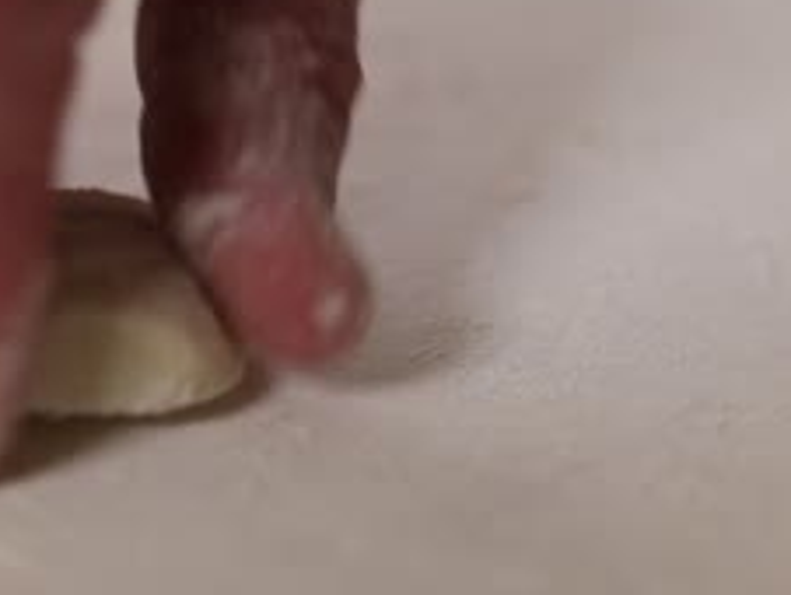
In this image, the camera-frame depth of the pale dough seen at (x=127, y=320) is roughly 0.34 m.
